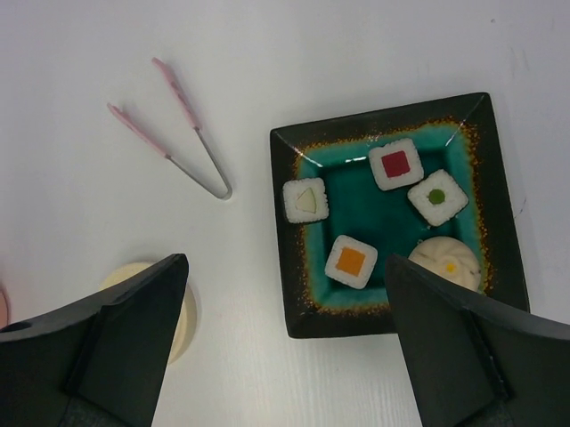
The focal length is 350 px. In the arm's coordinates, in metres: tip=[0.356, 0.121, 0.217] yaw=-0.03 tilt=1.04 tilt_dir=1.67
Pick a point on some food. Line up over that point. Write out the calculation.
Food: at (351, 261)
Where the gripper would land: (329, 267)
Offset right in the picture ≈ 0.020 m
Offset up in the picture ≈ 0.005 m
Picture right, in the arm's axes = (cos(yaw), sin(yaw)) = (cos(-0.03), sin(-0.03)) = (1.000, -0.030)
Picture up, in the arm's axes = (-sin(yaw), cos(yaw)) = (0.030, 1.000)
Move = offset right × picture right + offset up × picture up = 0.020 × (1.000, -0.030) + 0.005 × (0.030, 1.000) = (0.020, 0.004) m
New position = tip + move = (0.356, 0.121) + (0.020, 0.004) = (0.376, 0.125) m
Length of the move = √(0.020² + 0.004²) = 0.02040 m
Lined up before the move (within 0.02 m)? 0.02040 ≥ 0.02, so no
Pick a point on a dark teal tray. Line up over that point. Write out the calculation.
Dark teal tray: at (451, 131)
Where the gripper would land: (329, 267)
Offset right in the picture ≈ 0.115 m
Offset up in the picture ≈ 0.124 m
Picture right, in the arm's axes = (cos(yaw), sin(yaw)) = (cos(-0.03), sin(-0.03)) = (1.000, -0.030)
Picture up, in the arm's axes = (-sin(yaw), cos(yaw)) = (0.030, 1.000)
Move = offset right × picture right + offset up × picture up = 0.115 × (1.000, -0.030) + 0.124 × (0.030, 1.000) = (0.119, 0.121) m
New position = tip + move = (0.356, 0.121) + (0.119, 0.121) = (0.475, 0.242) m
Length of the move = √(0.119² + 0.121²) = 0.170 m
Lined up before the move (within 0.02 m)? 0.170 ≥ 0.02, so no
